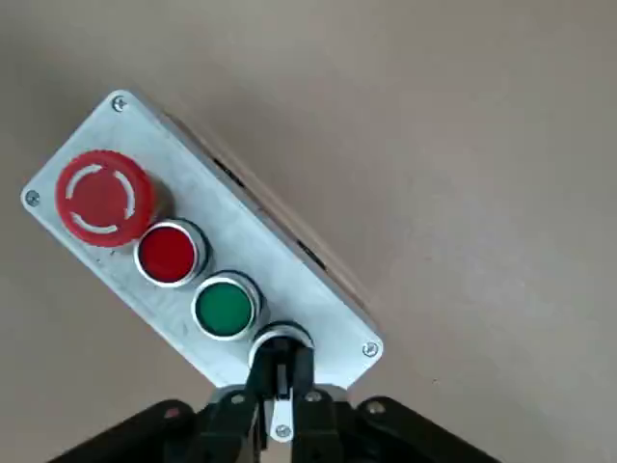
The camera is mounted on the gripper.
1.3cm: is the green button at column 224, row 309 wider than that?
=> Yep
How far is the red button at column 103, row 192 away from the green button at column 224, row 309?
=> It's about 6.7cm.
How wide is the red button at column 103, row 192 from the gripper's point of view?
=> Around 3.8cm, I'd say.
